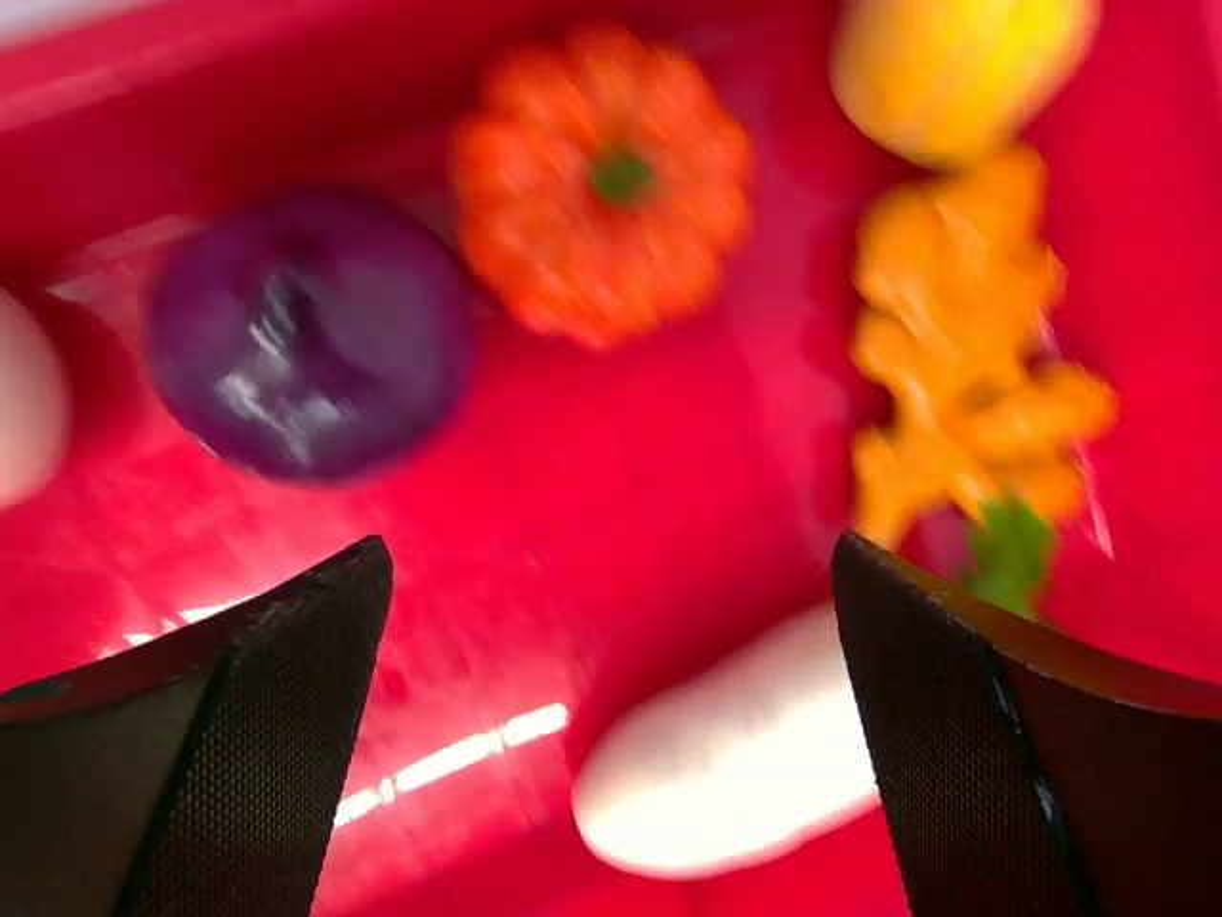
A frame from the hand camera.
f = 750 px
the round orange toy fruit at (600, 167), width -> 8 centimetres
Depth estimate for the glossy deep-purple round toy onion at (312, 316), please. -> 17 centimetres
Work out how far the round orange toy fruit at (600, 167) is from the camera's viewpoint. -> 18 centimetres
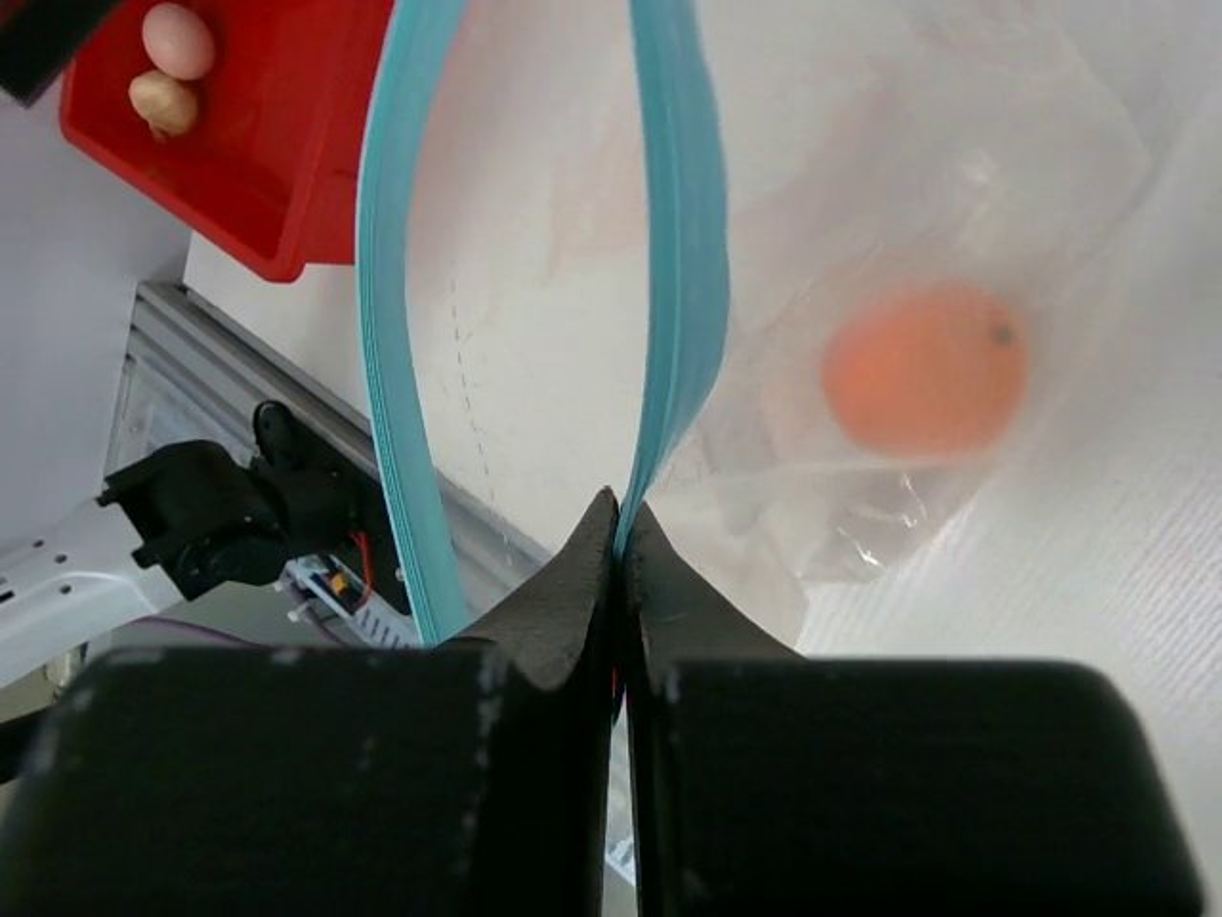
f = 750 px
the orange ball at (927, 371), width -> 9 centimetres
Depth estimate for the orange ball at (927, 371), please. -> 35 centimetres
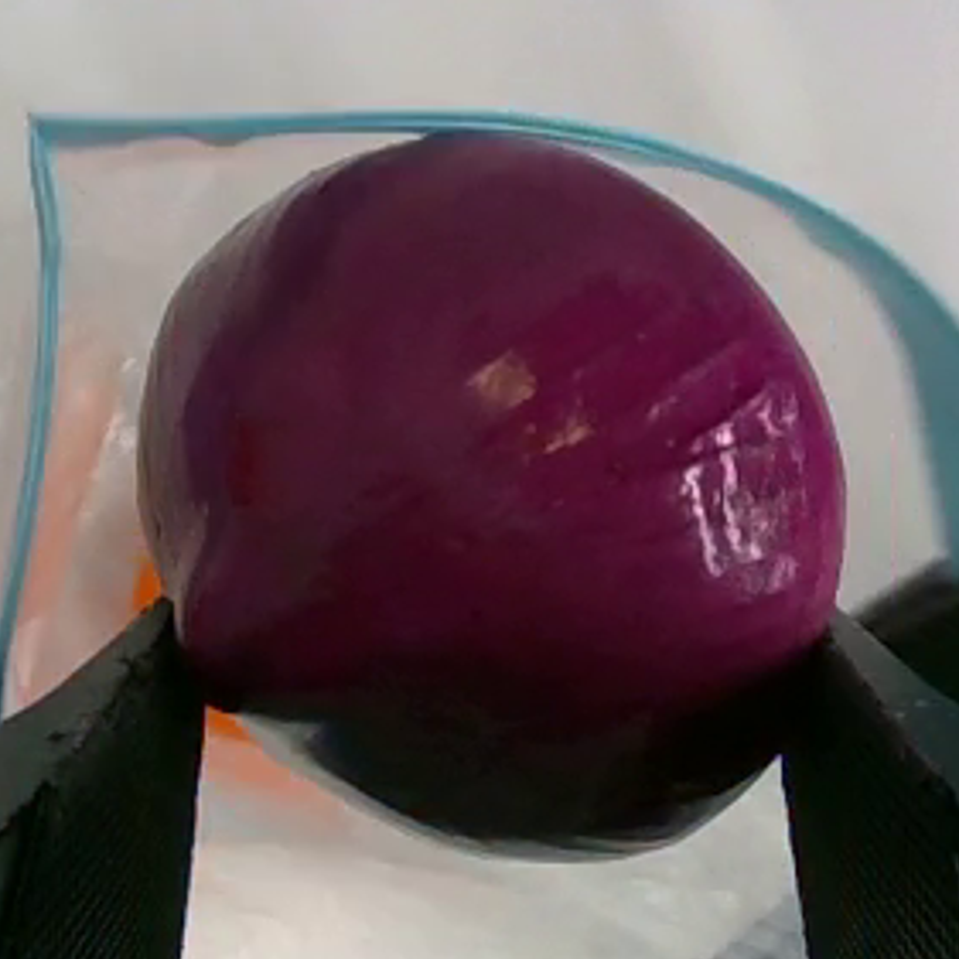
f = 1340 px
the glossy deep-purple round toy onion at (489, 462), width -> 7 centimetres
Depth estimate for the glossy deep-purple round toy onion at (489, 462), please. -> 11 centimetres
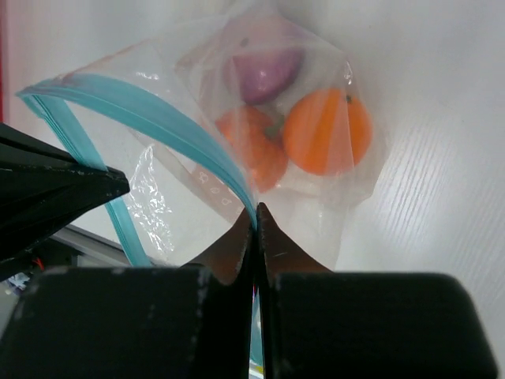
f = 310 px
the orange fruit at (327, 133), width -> 8 centimetres
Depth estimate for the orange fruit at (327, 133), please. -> 29 centimetres
